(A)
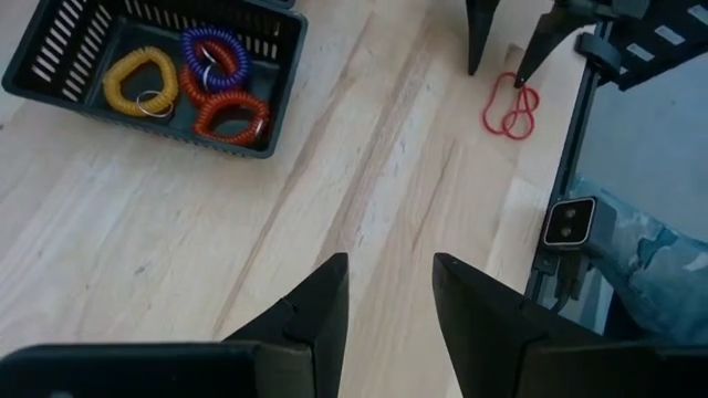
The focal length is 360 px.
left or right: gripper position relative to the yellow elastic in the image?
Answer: right
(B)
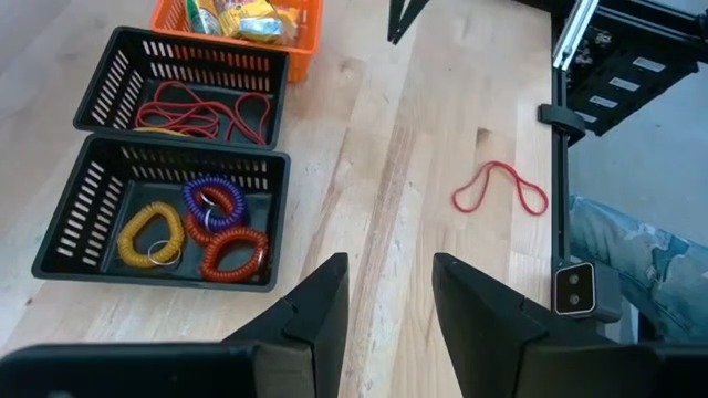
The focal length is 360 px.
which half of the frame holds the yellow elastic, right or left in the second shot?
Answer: left
